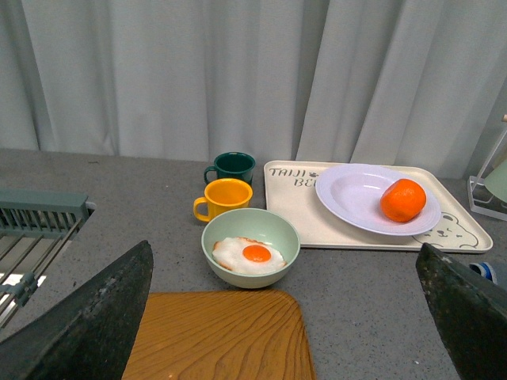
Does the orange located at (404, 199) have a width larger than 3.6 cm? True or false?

True.

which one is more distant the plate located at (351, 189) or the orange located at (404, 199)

plate

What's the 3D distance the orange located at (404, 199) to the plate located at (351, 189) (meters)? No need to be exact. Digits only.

0.14

